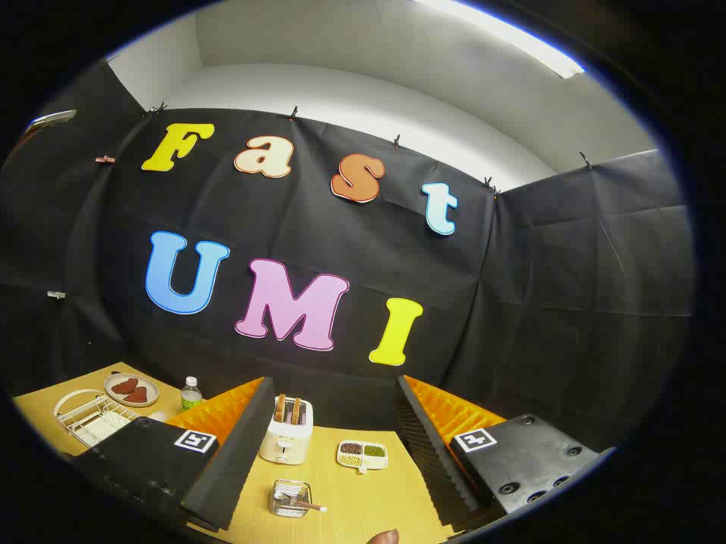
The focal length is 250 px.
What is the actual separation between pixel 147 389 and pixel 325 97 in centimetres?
168.7

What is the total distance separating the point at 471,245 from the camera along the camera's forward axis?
1049 millimetres

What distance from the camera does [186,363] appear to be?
26.14 inches

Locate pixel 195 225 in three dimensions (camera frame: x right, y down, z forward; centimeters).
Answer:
(-59.6, -20.2, 73.2)

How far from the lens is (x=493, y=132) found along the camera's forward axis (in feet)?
4.37

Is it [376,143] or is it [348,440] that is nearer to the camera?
[348,440]

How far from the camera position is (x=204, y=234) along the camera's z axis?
74.0 centimetres

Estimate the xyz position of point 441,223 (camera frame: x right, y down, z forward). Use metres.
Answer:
(0.338, -0.240, 1.011)

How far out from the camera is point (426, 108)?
1183 mm

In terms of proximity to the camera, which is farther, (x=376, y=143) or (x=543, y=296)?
(x=376, y=143)

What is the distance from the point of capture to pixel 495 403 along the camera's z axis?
0.72m

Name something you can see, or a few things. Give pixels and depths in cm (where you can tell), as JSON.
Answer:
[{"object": "plate", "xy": [131, 391]}, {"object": "counter", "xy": [371, 502]}, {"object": "toaster", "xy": [286, 438], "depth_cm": 40.8}, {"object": "small divided dish", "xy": [363, 455], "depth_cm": 52.1}, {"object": "clear basket", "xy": [291, 499]}, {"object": "bottle", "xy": [192, 394], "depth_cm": 43.7}]

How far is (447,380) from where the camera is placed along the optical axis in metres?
0.93

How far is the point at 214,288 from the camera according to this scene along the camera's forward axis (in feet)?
2.40

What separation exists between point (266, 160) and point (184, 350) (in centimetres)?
88.8

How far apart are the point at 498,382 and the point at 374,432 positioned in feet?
1.69

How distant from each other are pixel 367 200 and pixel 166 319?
0.92 meters

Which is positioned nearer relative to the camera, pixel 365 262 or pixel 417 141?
pixel 365 262
